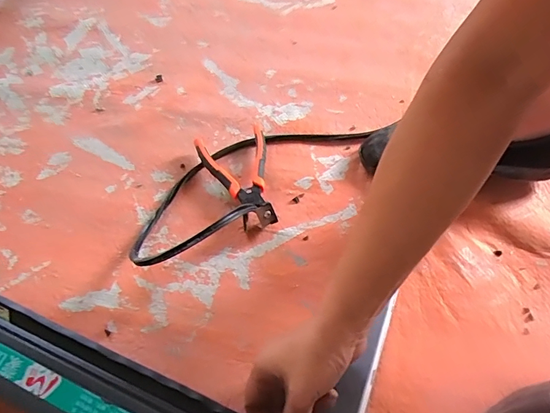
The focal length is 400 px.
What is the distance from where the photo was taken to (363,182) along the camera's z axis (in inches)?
21.32

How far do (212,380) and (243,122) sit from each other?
0.368 meters

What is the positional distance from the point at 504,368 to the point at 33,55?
0.865 m

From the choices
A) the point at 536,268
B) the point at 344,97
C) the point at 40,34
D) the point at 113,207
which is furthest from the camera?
the point at 40,34

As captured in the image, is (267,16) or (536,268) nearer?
(536,268)

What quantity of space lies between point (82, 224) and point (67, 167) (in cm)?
10.8

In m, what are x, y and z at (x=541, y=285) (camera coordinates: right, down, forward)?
(0.302, 0.089, 0.453)

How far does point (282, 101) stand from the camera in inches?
25.30

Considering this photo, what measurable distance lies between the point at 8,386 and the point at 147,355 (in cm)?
12.5

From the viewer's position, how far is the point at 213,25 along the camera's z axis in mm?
759

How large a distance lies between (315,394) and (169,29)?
0.691m

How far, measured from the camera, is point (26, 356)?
1.092ft

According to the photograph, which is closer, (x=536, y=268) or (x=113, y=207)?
(x=536, y=268)

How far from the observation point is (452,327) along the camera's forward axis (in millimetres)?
429

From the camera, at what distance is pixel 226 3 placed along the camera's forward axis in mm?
798

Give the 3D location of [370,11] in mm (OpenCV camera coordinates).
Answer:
(186, -378, 780)

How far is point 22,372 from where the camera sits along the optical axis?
32.6 cm

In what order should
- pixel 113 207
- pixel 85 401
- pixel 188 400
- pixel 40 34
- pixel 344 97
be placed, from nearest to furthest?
pixel 85 401, pixel 188 400, pixel 113 207, pixel 344 97, pixel 40 34

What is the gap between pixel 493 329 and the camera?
0.427 m

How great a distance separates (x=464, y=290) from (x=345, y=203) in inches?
6.74

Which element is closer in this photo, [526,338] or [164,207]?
[526,338]

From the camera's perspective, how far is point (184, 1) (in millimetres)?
810

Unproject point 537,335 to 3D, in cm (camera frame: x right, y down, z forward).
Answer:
(27.7, 13.6, 42.4)
